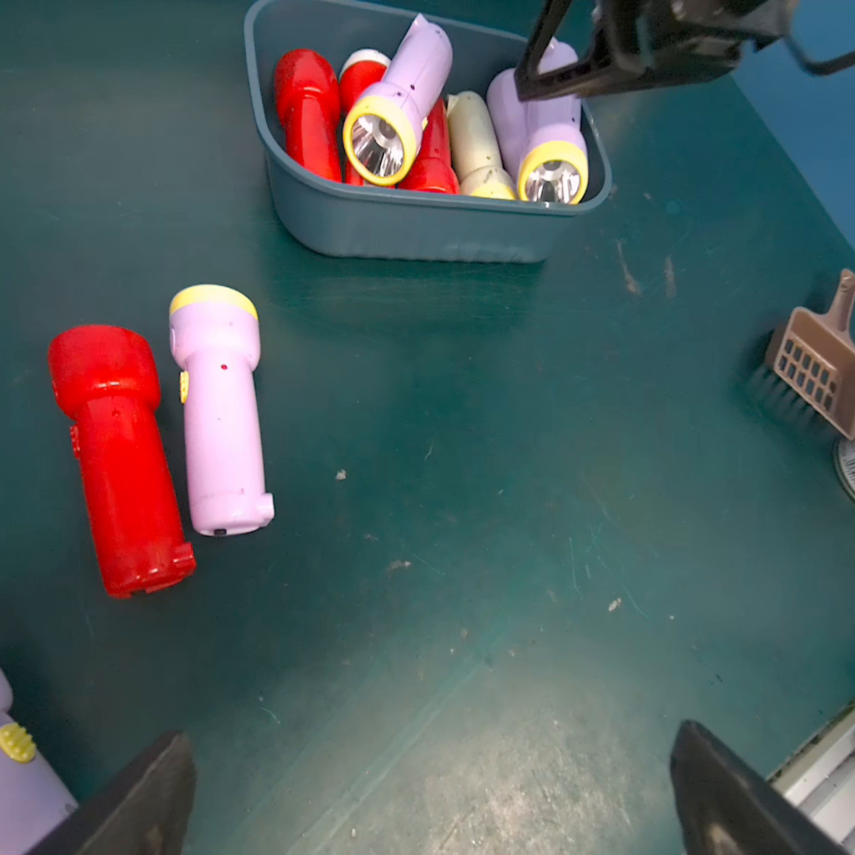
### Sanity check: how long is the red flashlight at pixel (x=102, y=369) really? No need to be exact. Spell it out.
Twelve centimetres

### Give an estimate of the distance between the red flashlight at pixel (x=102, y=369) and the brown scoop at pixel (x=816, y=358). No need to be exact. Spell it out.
Fifty-two centimetres

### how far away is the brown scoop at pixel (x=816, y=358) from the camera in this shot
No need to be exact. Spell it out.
Forty-one centimetres

